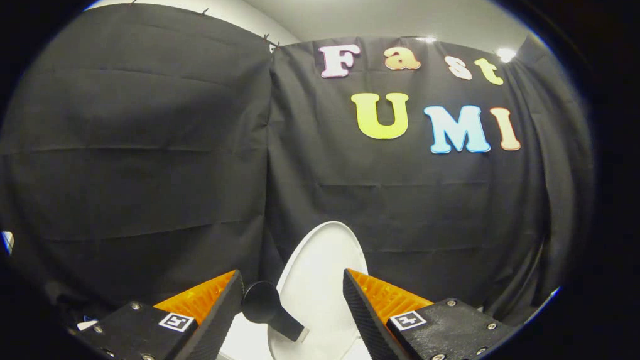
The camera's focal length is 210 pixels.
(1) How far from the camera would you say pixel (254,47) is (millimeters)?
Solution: It's 1075 mm away.
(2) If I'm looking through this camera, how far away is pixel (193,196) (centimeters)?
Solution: Around 73.2 cm.
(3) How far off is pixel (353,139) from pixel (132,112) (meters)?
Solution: Around 1.069 m, point to point.
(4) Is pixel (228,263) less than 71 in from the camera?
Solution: Yes
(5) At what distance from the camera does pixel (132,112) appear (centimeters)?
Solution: The depth is 48.6 cm.
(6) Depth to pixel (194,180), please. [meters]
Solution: It's roughly 0.744 m from the lens.
